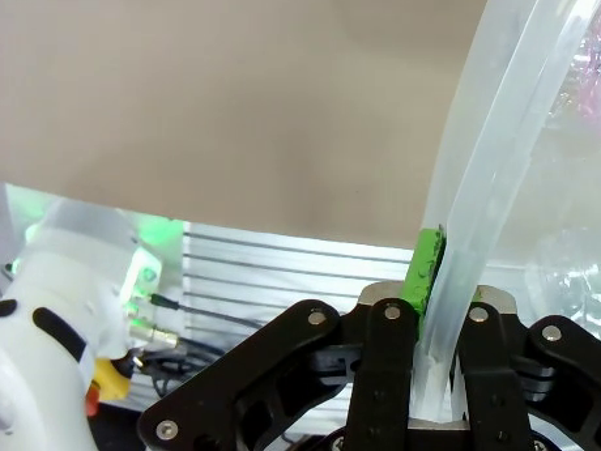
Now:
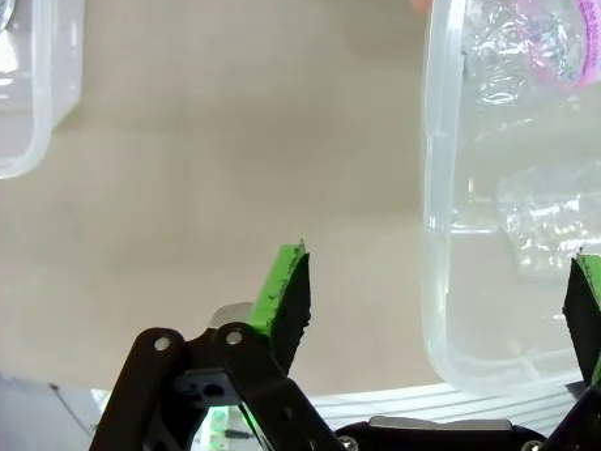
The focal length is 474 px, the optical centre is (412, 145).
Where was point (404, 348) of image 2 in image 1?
[402, 186]
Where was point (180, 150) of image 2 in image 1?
out of view
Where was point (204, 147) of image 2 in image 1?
out of view
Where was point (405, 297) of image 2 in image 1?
[422, 111]
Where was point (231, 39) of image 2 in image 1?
out of view
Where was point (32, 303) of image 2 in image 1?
out of view
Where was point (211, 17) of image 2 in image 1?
out of view
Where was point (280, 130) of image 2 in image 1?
out of view
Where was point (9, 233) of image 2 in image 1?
out of view
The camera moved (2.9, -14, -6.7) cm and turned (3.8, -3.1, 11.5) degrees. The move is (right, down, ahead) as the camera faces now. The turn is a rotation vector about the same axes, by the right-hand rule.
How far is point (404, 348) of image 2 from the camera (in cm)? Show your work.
Same point in image 1: (402, 186)
Lens distortion: too large to triangulate
Estimated depth ≈ 42.5 cm
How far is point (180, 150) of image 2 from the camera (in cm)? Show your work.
Same point in image 1: out of view, so can't triangulate
Estimated depth ≈ 32.7 cm
